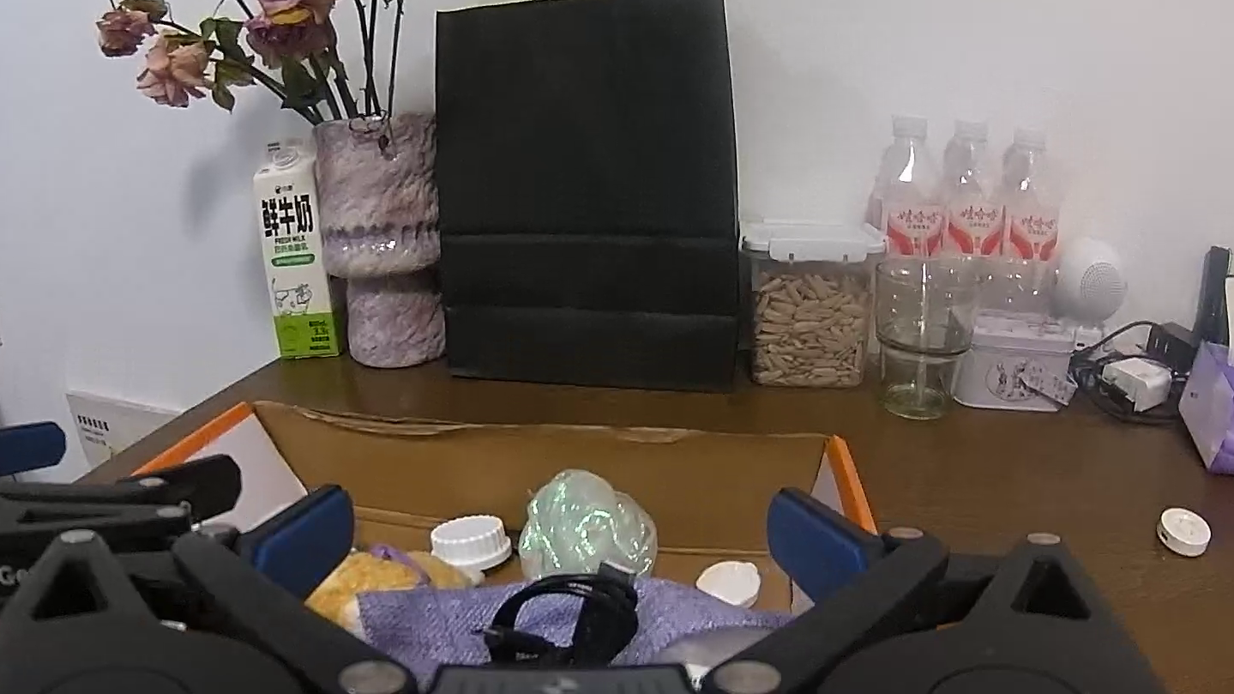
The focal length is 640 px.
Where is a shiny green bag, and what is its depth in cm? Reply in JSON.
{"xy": [584, 528], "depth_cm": 25.2}
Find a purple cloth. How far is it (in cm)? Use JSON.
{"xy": [434, 618], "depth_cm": 18.5}
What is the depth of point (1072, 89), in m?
0.430
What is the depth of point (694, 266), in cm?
48.9
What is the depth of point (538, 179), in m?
0.511
